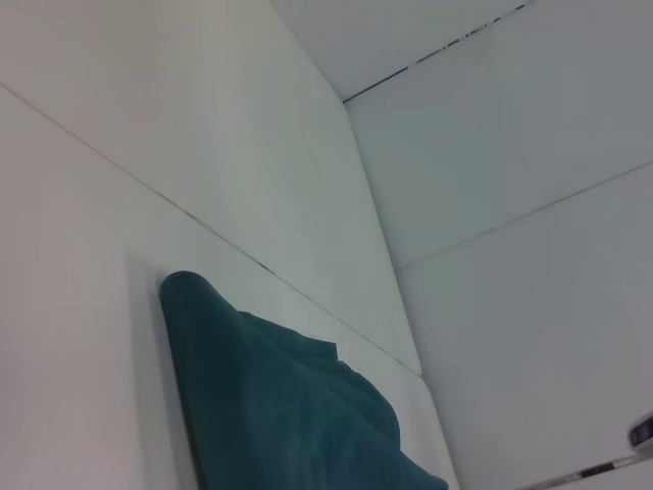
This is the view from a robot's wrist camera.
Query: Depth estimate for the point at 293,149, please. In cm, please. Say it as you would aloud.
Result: Eighty-one centimetres
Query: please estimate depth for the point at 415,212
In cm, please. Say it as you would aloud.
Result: One hundred seven centimetres
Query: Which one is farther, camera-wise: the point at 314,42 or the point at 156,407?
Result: The point at 314,42
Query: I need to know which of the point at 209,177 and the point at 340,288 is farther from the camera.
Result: The point at 340,288
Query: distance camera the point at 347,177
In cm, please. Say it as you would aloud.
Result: One hundred two centimetres
